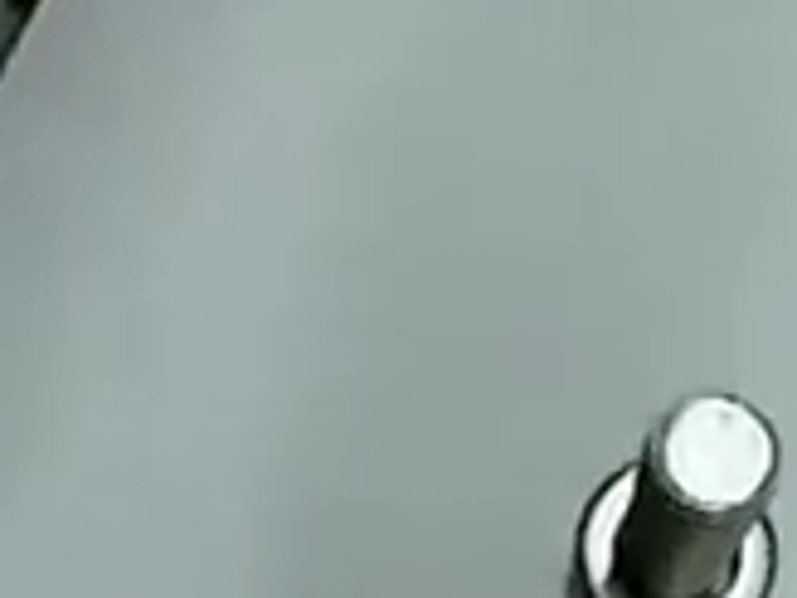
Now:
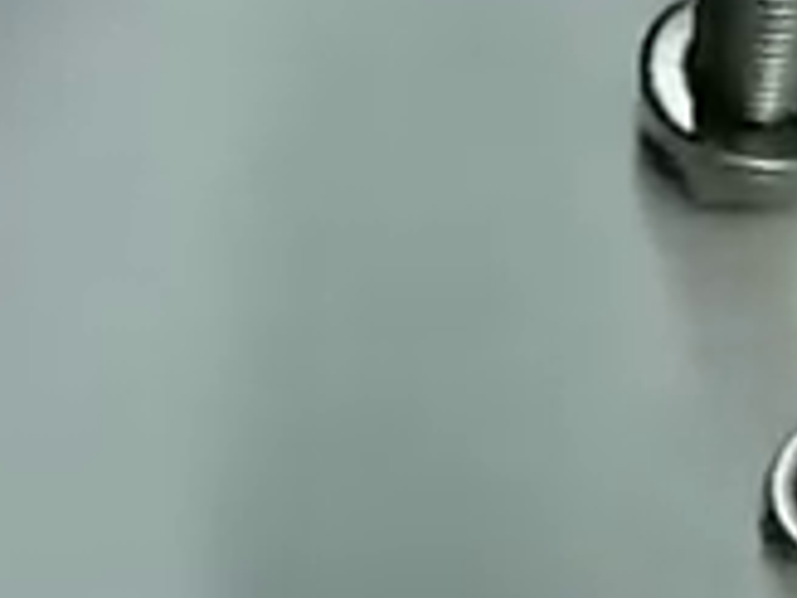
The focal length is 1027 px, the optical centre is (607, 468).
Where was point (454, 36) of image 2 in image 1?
[441, 422]
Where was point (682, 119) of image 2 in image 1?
[599, 586]
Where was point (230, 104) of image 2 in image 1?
[248, 439]
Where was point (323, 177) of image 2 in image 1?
[314, 537]
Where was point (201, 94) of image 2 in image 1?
[224, 420]
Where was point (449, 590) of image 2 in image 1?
out of view
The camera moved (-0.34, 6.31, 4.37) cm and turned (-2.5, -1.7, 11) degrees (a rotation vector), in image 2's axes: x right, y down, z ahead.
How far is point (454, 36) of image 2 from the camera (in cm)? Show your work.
Same point in image 1: (441, 422)
Lens distortion: too large to triangulate
Estimated depth ≈ 16.7 cm
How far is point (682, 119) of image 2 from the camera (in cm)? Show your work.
Same point in image 1: (599, 586)
Lens distortion: too large to triangulate
Estimated depth ≈ 14.2 cm
